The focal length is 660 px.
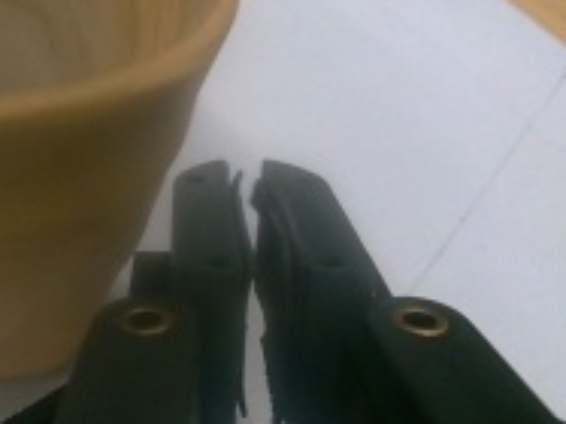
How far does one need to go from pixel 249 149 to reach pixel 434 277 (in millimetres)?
51

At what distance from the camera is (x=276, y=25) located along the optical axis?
0.18m

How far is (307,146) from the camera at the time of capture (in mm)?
163

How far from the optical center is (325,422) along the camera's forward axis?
79 millimetres

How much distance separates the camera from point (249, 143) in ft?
0.51

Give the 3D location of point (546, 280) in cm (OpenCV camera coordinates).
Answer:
(6.3, 1.7, 17.1)

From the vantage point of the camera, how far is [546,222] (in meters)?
0.18

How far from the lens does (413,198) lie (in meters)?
0.17

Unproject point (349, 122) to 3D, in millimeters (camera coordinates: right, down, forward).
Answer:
(17, -23, 174)

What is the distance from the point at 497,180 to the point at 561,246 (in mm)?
23

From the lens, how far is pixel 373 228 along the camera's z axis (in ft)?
0.52

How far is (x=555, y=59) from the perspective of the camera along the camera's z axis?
0.752 feet

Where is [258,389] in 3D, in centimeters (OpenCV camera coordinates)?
(-0.4, 2.9, 10.9)

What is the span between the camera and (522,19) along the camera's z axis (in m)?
0.23
